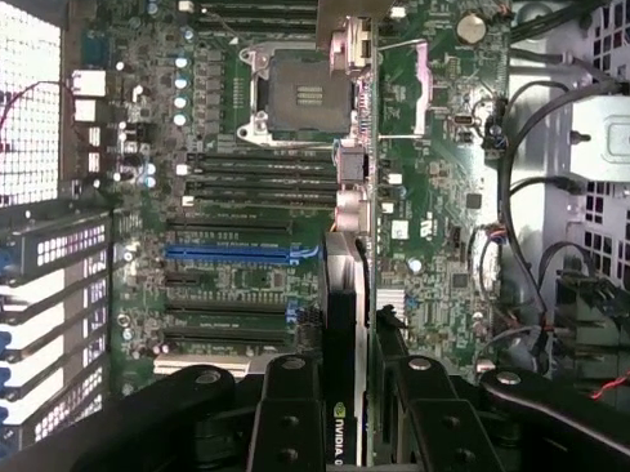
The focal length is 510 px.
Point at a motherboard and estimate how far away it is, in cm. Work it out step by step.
Location: (229, 112)
Endpoints: (94, 181), (495, 176)
Size in the image = √((495 - 94)² + (181 - 176)²) = 401 px
Real size ≈ 29.2 cm
Distance = focal length · real size / size in the image = 510 · 29.2 / 401 = 37.1 cm
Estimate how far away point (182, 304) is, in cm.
37.3
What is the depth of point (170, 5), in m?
0.367
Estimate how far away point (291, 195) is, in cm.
36.8
